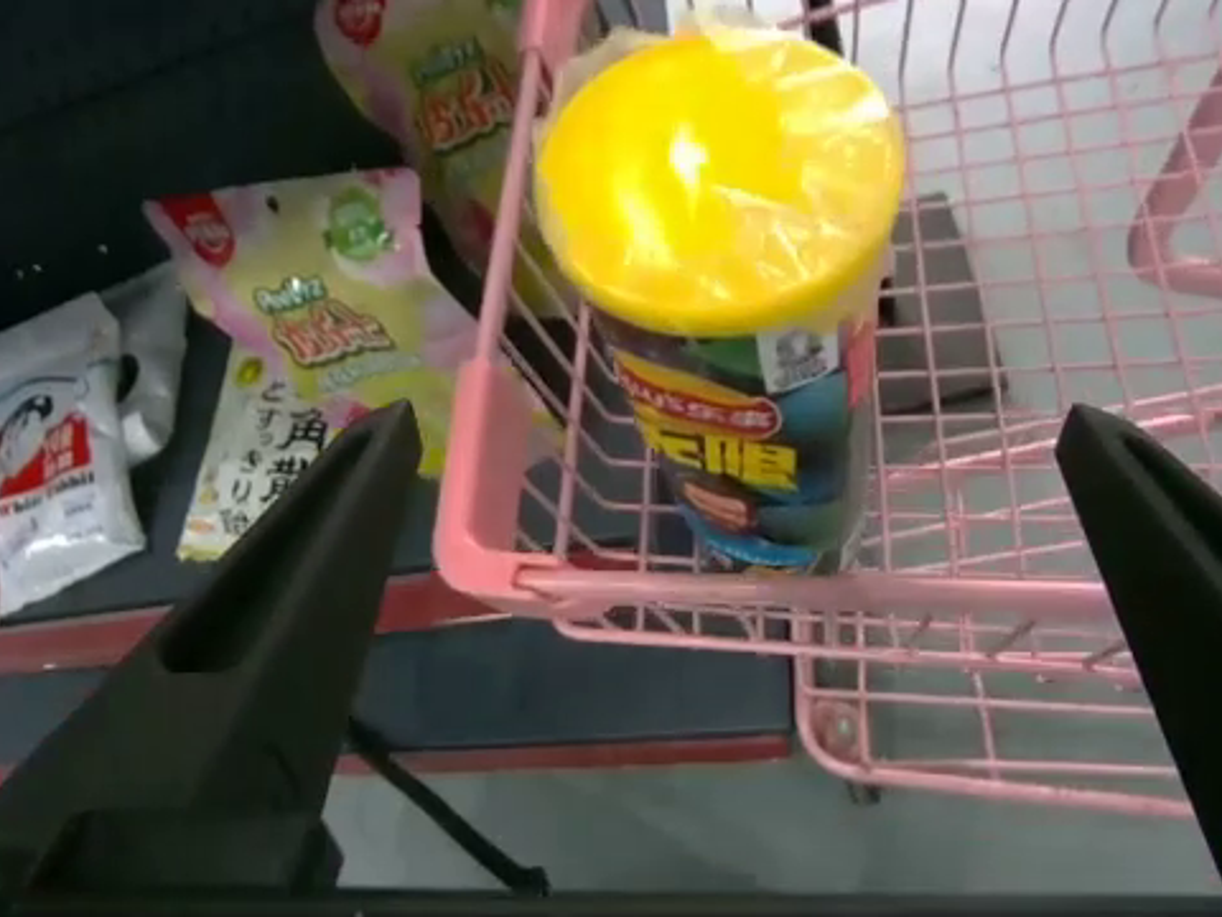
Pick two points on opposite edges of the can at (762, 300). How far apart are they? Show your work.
True size ≈ 5.9 cm
Opposite edges: (574, 282), (873, 312)
Size in the image = √((873 - 574)² + (312 - 282)²) = 301 px
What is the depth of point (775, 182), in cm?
14.5
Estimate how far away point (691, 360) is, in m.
0.161
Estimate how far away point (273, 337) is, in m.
0.439
